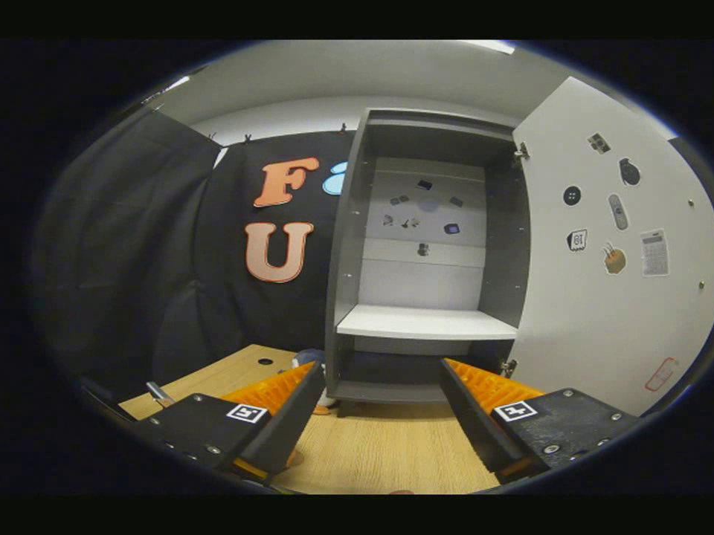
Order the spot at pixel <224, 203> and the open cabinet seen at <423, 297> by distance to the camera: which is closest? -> open cabinet seen at <423, 297>
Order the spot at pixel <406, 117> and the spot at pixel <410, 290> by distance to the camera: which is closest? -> spot at pixel <406, 117>
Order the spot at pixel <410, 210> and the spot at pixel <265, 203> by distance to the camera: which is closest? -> spot at pixel <410, 210>
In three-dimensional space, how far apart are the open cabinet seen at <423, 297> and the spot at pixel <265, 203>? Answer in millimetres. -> 439
